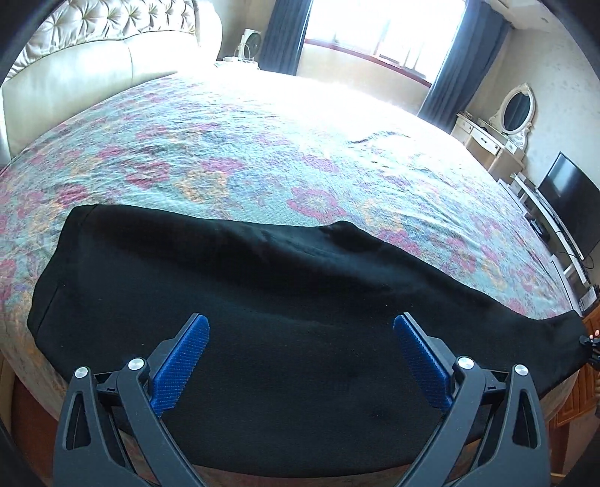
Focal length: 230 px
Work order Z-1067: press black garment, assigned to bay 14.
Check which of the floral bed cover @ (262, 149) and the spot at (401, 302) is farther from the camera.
the floral bed cover @ (262, 149)
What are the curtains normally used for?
Blocking light and giving privacy.
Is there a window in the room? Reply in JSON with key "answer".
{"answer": "yes"}
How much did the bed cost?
Can't tell from the photo.
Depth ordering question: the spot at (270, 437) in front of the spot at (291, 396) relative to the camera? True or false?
true
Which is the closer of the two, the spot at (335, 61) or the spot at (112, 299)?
the spot at (112, 299)
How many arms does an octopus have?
Eight arms.
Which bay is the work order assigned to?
The work order is assigned to bay 14.
